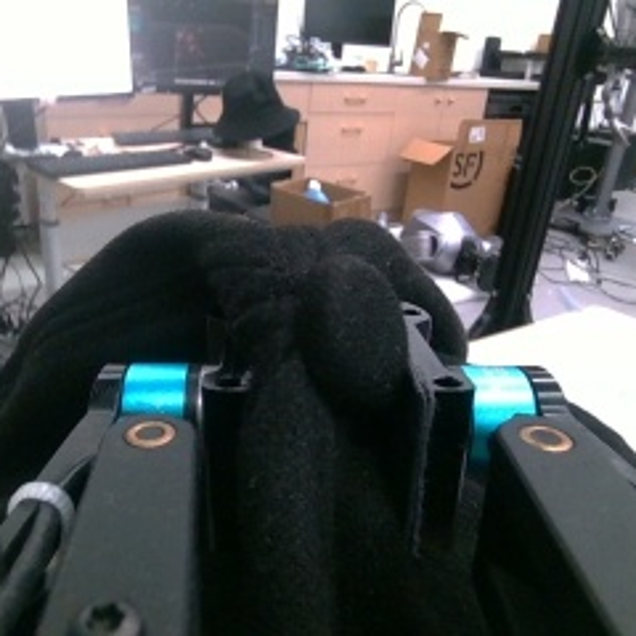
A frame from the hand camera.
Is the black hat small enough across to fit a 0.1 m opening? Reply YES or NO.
NO

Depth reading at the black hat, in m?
The depth is 1.69 m.

